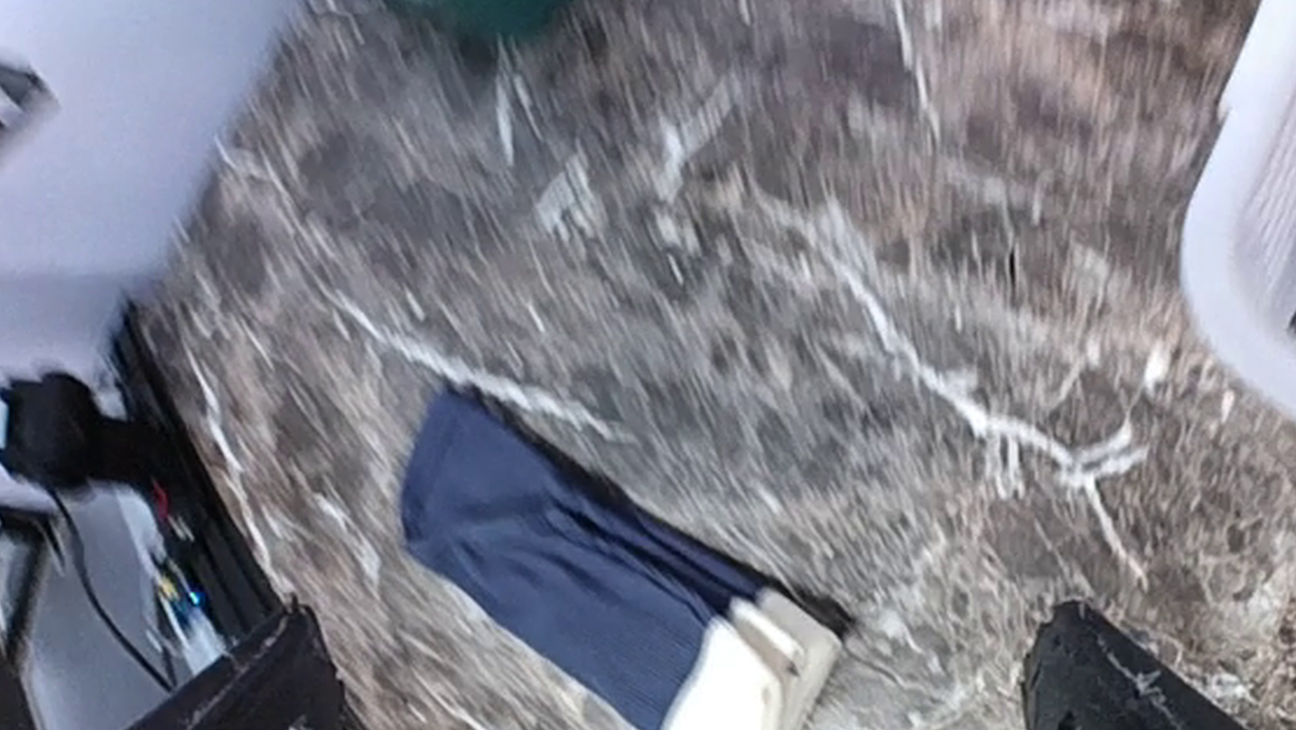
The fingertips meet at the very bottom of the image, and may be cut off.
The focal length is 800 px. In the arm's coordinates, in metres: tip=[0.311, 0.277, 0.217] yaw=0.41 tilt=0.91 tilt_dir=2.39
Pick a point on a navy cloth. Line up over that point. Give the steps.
Navy cloth: pixel (609, 591)
Going straight down, the gripper lands at: (946, 610)
Error right in the image ~ -0.135 m
Error up in the image ~ 0.012 m
Image right, in the arm's axes = (cos(yaw), sin(yaw)) = (cos(0.41), sin(0.41)) = (0.917, 0.399)
Image up, in the arm's axes = (-sin(yaw), cos(yaw)) = (-0.399, 0.917)
Move = error right * image right + error up * image up = -0.135 * (0.917, 0.399) + 0.012 * (-0.399, 0.917) = (-0.129, -0.043) m
Goal = tip + move = (0.311, 0.277) + (-0.129, -0.043) = (0.182, 0.234) m
Distance to move = sqrt((-0.129)**2 + (-0.043)**2) = 0.136 m
Already lined up (within 0.02 m)? 0.136 >= 0.02, so no
